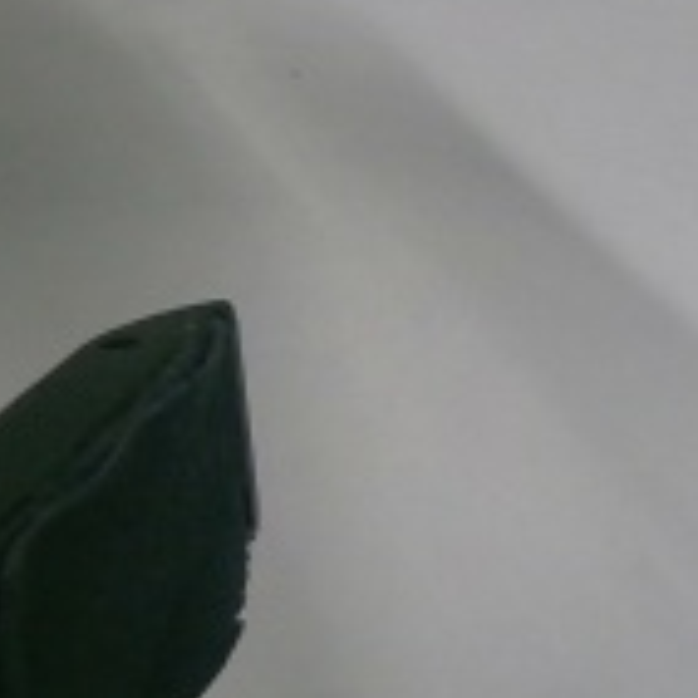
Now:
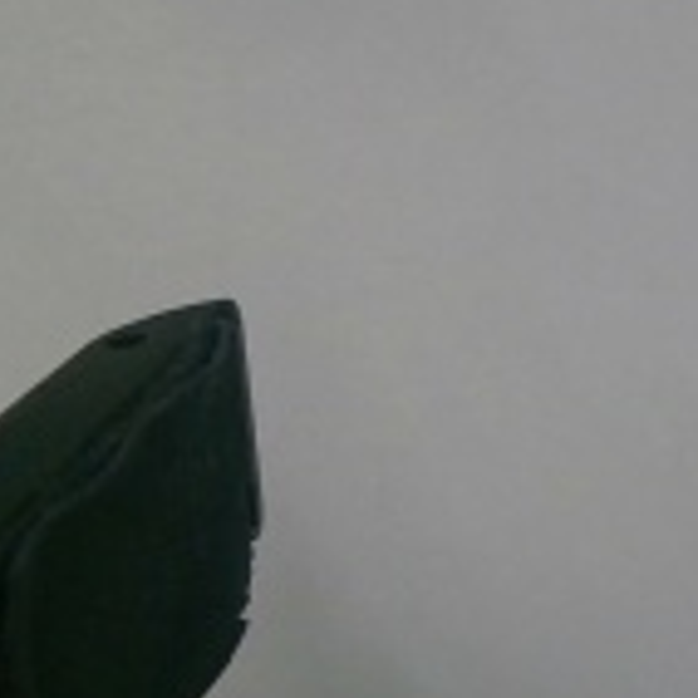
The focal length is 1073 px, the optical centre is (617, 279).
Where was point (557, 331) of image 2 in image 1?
[534, 450]
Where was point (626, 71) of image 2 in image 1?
[594, 195]
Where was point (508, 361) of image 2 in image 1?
[491, 480]
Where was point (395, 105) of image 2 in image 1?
[386, 243]
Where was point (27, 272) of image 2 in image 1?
hidden
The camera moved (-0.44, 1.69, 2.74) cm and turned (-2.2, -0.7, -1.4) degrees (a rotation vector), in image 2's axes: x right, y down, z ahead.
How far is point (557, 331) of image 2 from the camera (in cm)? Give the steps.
Match in image 1: (534, 450)
Lens distortion: small
Corrected for the turn = (534, 450) rotated by (2.2, 0.7, 1.4) degrees = (544, 406)
Shift in y = 406 - 331 = 75 px
Pixels from centre = 406 - 279 = 127 px
Depth = (focal length * move down - pixels from centre * move ahead) / shift = (1073 * 1.69 - 127 * 2.74) / 75 = (1813.37 - 347.98) / 75 = 1465.39 / 75 = 19.5 cm
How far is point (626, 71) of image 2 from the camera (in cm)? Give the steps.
Match in image 1: (594, 195)
Lens distortion: small
Corrected for the turn = (594, 195) rotated by (2.2, 0.7, 1.4) degrees = (610, 153)
Shift in y = 153 - 71 = 82 px
Pixels from centre = 153 - 279 = -126 px
Depth = (focal length * move down - pixels from centre * move ahead) / shift = (1073 * 1.69 - (-126) * 2.74) / 82 = (1813.37 - (-345.24)) / 82 = 2158.61 / 82 = 26.3 cm
